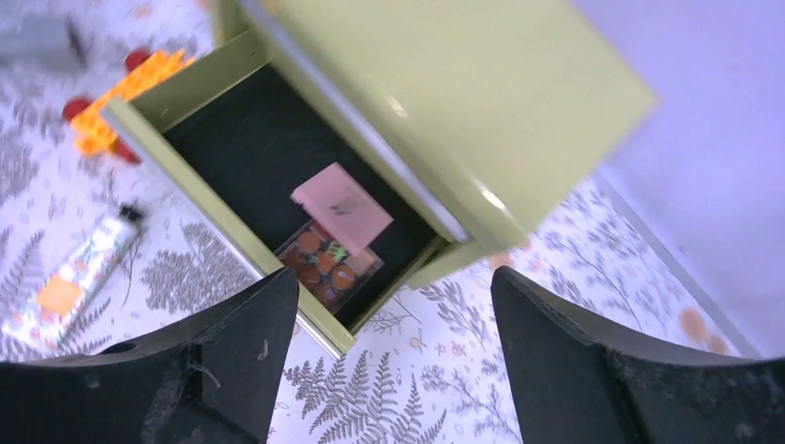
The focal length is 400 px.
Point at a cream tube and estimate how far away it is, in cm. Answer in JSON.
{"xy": [39, 323], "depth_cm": 27.9}
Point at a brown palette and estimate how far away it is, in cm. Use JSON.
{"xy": [333, 272], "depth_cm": 33.2}
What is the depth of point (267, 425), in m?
0.12
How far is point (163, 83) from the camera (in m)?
0.29
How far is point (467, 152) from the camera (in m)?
0.22
